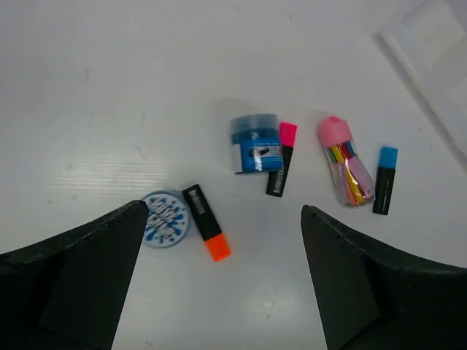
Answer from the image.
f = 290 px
**Question:** Can you see if the blue-capped marker located at x=388, y=154 is left of the fingertips? Answer yes or no.
**Answer:** No.

**Question:** Can you see if the orange-capped marker located at x=214, y=240 is left of the fingertips? Answer yes or no.
**Answer:** Yes.

**Question:** How much reach is still needed along the approach axis to get level with the orange-capped marker located at x=214, y=240?
**Answer:** 0.094 meters.

